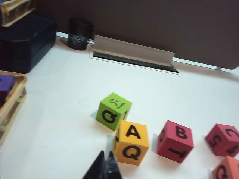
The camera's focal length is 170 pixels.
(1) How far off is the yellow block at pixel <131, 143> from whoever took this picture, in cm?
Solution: 27.2 centimeters
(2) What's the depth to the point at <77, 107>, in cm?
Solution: 38.2 centimeters
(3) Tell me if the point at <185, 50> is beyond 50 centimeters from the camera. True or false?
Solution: true
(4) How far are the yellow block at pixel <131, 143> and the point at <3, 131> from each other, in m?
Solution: 0.207 meters
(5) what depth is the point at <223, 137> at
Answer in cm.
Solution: 36.2 centimeters
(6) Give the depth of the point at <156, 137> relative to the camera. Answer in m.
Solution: 0.370 meters
